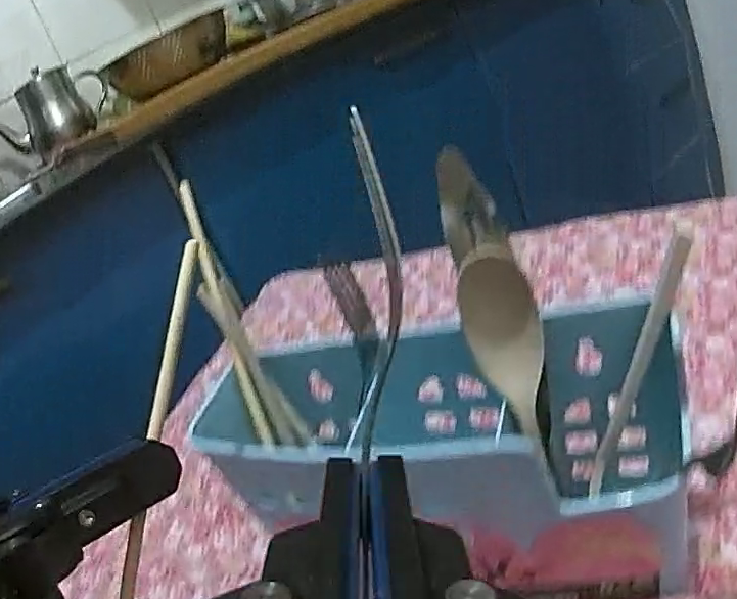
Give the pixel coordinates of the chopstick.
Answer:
[170, 343]

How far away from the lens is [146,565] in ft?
1.136

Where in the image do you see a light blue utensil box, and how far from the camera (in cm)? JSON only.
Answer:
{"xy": [439, 487], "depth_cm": 20.3}

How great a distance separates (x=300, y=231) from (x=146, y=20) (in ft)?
2.084

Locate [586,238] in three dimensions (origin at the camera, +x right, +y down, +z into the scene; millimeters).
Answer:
(174, -49, 479)

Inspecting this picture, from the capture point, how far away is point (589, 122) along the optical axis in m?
1.052

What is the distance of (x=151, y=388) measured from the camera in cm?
67.0

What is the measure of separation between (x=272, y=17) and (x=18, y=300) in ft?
2.369

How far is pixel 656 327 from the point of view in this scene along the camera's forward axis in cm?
20.3

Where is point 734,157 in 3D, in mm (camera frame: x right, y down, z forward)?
(934, -367, 1381)

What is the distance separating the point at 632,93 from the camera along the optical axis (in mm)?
1119

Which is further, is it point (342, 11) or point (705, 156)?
point (705, 156)

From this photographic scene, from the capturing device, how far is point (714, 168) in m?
1.382

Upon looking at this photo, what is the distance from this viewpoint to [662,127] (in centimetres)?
120.7

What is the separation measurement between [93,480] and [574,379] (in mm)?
182

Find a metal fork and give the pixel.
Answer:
(394, 283)

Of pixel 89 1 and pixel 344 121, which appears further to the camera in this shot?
pixel 89 1

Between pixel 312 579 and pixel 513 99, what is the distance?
945 millimetres

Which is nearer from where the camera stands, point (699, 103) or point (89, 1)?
point (89, 1)

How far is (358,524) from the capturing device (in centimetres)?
10.2
